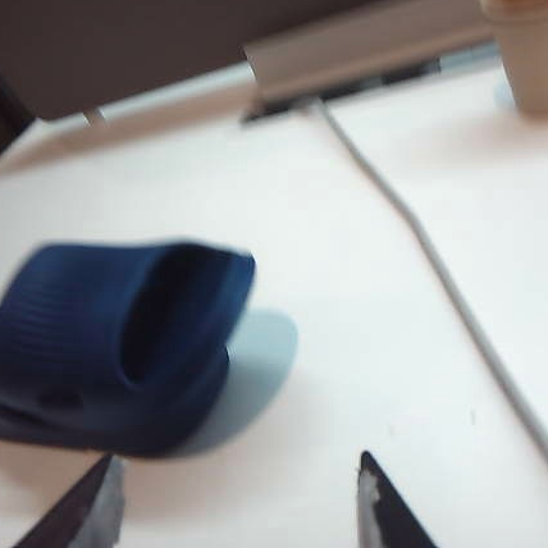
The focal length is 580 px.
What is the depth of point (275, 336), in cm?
39.2
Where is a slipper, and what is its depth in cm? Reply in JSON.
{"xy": [99, 355], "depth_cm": 30.6}
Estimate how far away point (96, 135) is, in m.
0.874
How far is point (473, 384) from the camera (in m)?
0.302
